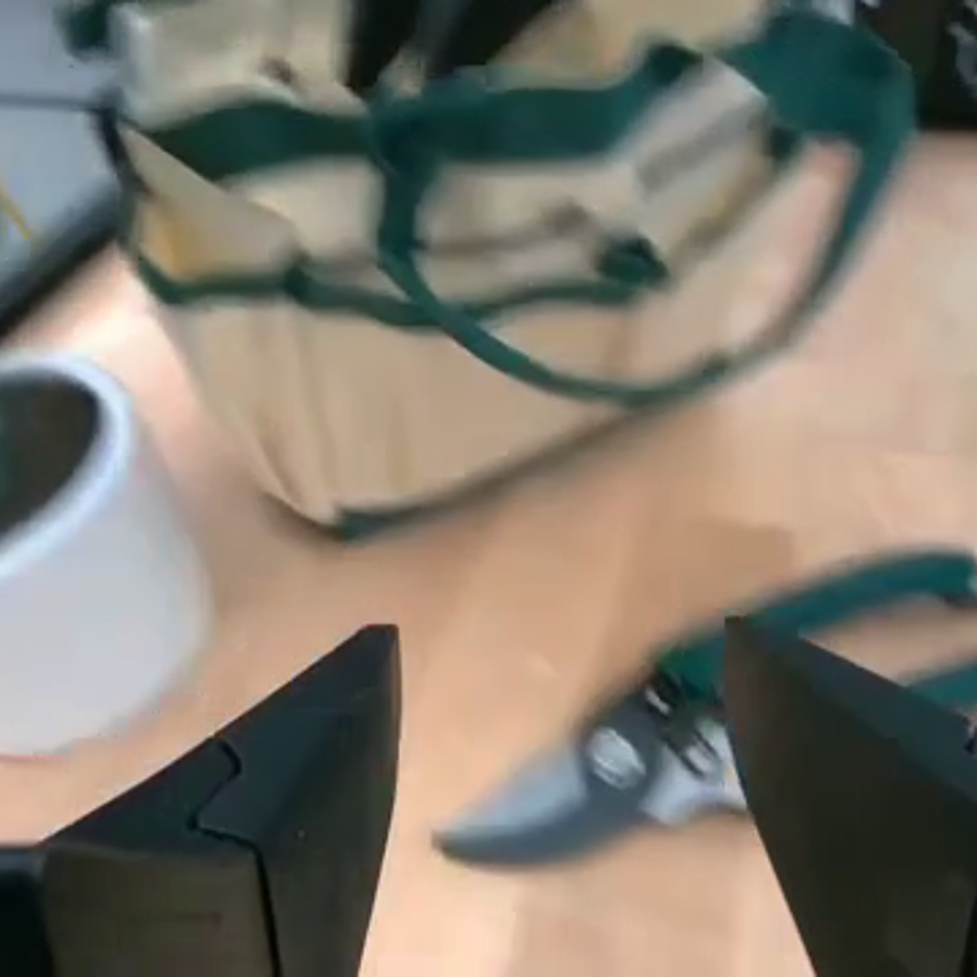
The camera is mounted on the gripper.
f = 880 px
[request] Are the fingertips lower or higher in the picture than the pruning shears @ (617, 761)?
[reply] Higher.
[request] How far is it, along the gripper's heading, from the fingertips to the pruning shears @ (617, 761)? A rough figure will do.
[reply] 3 in.
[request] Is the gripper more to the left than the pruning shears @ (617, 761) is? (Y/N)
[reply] Y.
